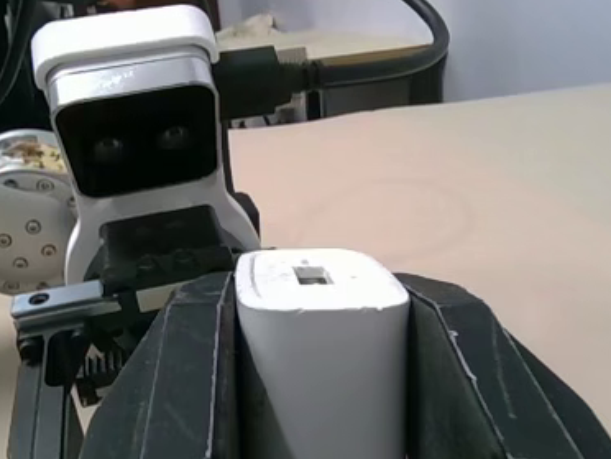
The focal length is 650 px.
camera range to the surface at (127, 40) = 0.154 meters.
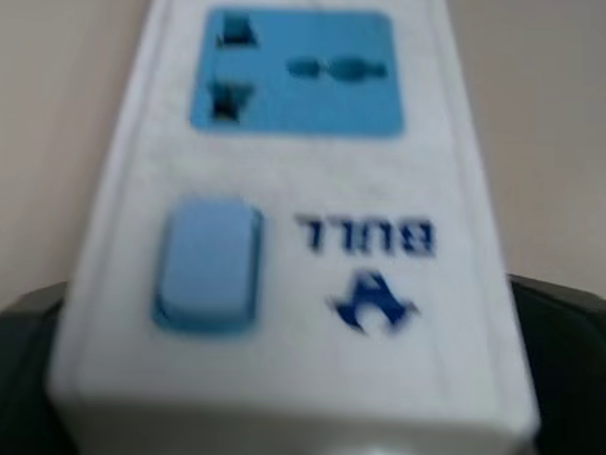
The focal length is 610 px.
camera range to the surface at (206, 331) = 0.069 meters.
